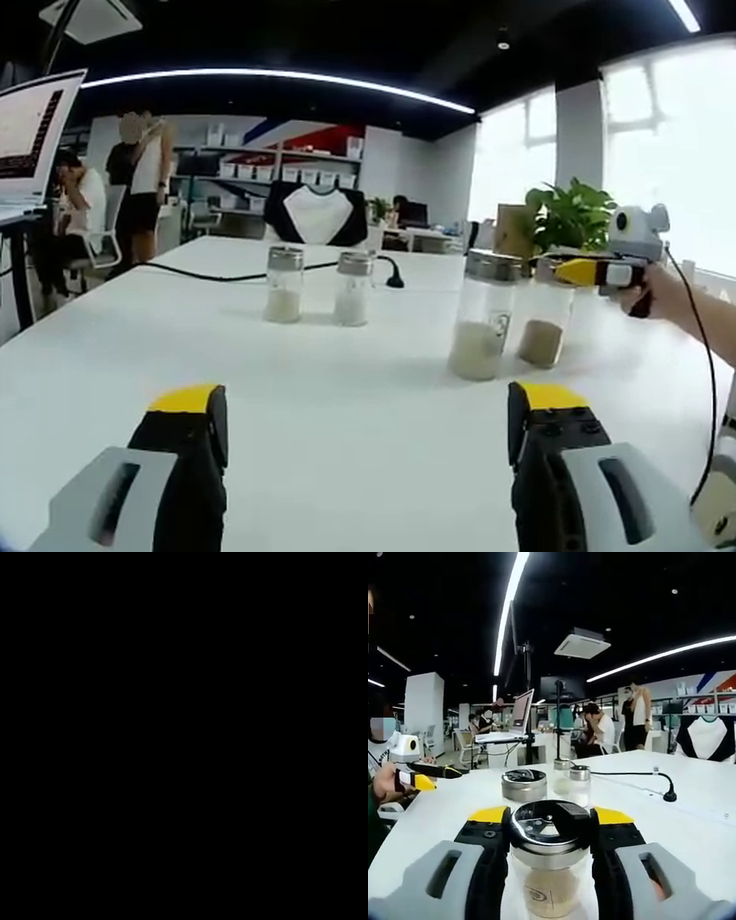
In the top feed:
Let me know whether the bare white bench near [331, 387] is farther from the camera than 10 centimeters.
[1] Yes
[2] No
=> [1] Yes
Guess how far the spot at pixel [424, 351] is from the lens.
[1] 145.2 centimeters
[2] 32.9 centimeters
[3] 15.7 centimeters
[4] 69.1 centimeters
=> [2] 32.9 centimeters
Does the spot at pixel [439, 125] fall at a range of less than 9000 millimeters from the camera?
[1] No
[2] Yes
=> [2] Yes
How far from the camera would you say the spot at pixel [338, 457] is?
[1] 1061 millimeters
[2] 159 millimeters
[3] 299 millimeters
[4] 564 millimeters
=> [2] 159 millimeters
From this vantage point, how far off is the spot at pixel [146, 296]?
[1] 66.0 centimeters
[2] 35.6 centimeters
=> [2] 35.6 centimeters
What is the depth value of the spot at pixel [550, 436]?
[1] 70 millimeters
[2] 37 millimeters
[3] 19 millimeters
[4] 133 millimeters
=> [1] 70 millimeters
